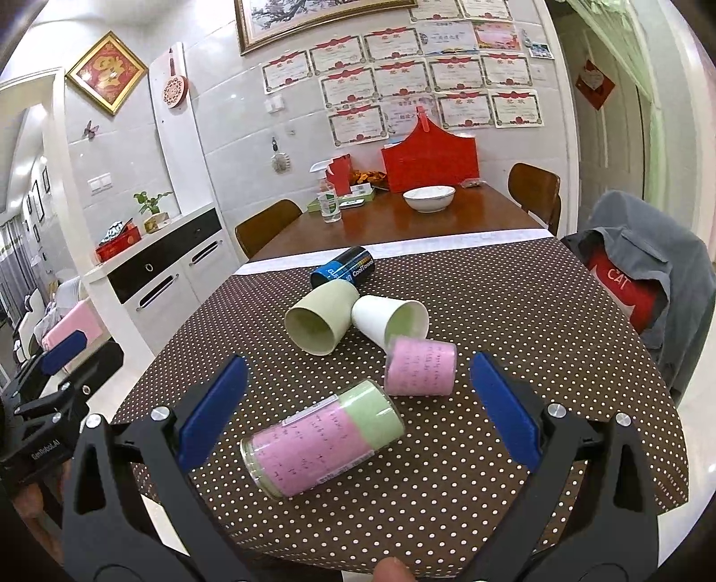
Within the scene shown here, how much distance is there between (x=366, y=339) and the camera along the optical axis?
1.262ft

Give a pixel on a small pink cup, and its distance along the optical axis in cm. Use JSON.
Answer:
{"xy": [421, 367], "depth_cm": 25.3}

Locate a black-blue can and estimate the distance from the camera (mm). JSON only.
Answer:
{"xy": [343, 267], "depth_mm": 470}

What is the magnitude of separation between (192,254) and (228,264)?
0.32 meters

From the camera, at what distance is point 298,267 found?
664 millimetres

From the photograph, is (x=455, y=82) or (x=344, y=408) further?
(x=455, y=82)

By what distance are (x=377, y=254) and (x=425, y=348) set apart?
38.4cm

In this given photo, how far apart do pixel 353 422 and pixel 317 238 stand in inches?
27.06

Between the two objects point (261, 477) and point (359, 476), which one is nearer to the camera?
point (261, 477)

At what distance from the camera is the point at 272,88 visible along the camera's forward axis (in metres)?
1.18

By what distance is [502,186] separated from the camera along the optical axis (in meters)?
1.25

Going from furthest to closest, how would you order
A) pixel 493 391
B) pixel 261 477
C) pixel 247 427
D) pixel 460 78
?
pixel 460 78 > pixel 247 427 > pixel 261 477 > pixel 493 391

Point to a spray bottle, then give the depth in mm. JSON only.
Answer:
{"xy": [328, 197], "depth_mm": 927}

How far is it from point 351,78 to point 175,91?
112.0 centimetres

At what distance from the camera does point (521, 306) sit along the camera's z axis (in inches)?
14.05

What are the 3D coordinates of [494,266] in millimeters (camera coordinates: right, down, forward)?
(252, -21, 476)

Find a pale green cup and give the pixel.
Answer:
[320, 318]

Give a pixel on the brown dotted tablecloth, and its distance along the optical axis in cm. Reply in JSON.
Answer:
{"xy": [515, 314], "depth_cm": 34.8}

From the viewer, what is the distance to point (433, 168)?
1097 mm

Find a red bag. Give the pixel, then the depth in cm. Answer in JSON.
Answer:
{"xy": [430, 159], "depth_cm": 107.9}

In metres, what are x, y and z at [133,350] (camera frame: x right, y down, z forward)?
(-1.111, 0.362, 0.980)

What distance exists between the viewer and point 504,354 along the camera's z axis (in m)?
0.29

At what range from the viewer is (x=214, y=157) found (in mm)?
1419
